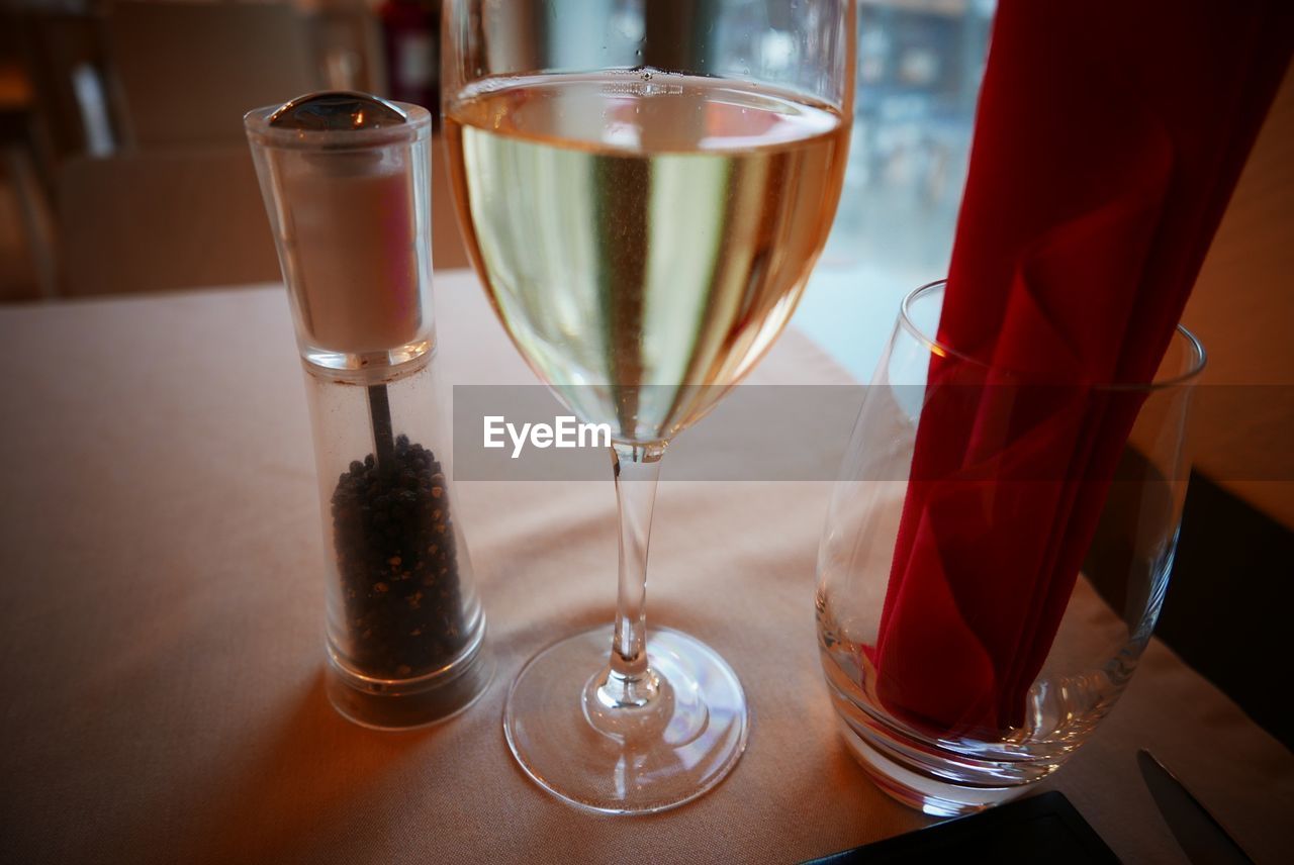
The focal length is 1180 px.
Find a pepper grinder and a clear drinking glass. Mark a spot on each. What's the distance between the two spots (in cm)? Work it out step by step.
Pepper grinder: at (373, 402), depth ≈ 28.5 cm
Clear drinking glass: at (1085, 616), depth ≈ 26.7 cm
Offset across the image ≈ 17.3 cm
Depth offset = 28.5 − 26.7 = 1.8 cm
Distance = √(offset across the image² + depth offset²) = √(17.3² + 1.8²) = 17.4 cm
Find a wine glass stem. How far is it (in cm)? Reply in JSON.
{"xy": [632, 572], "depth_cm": 30.0}
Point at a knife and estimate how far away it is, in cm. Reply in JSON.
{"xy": [1188, 817], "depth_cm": 27.0}
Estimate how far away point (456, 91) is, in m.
0.251
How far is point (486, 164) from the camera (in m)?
0.239
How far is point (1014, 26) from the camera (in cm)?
22.2
